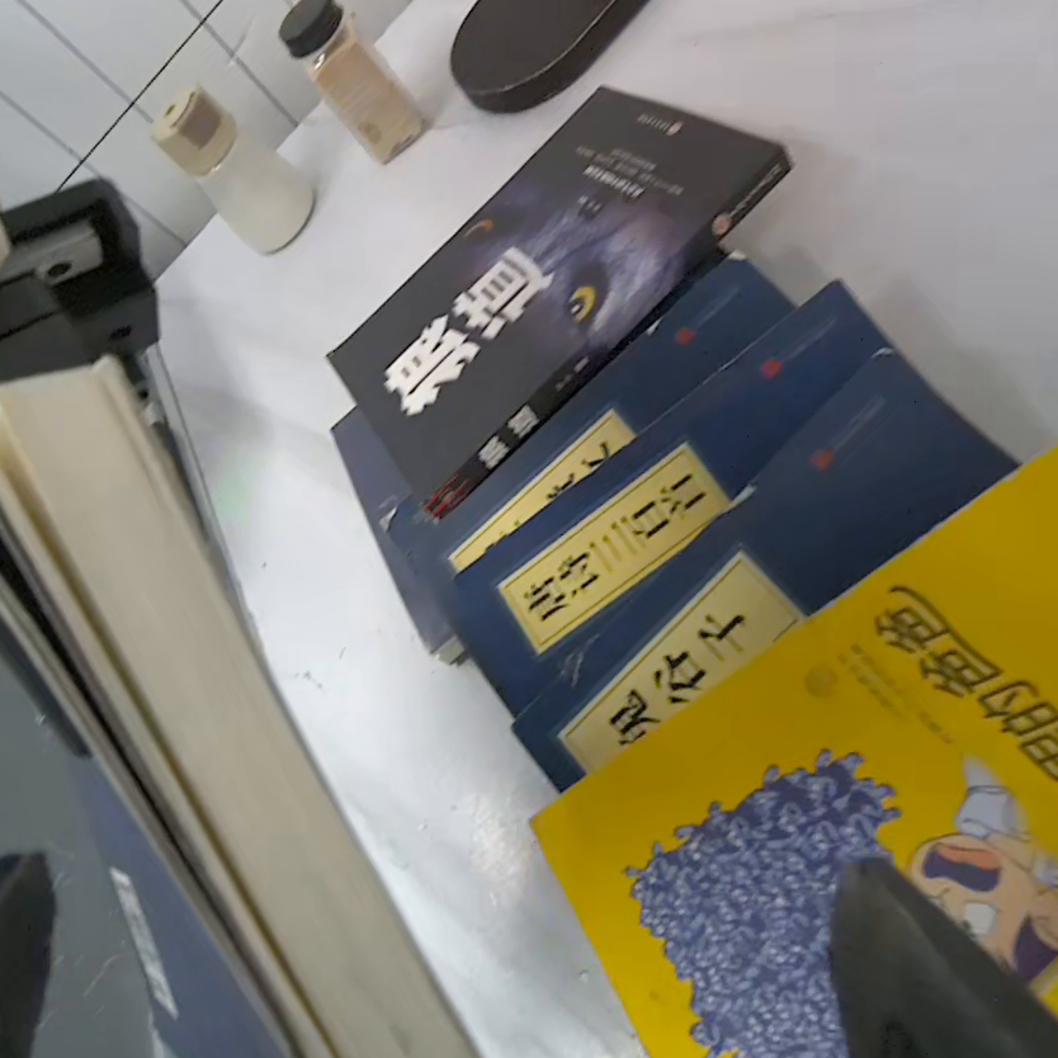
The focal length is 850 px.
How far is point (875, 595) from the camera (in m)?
0.261
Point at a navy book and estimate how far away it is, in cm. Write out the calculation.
Position in the image: (888, 462)
Edges: (515, 726), (952, 408)
Apparent span = sqrt((952 - 515)^2 + (726 - 408)^2) = 540 px
Actual span ≈ 18.1 cm
Distance = focal length * actual span / apparent span = 850 * 18.1 / 540 = 28.5 cm
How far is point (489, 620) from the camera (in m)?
0.341
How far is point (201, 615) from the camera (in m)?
0.103
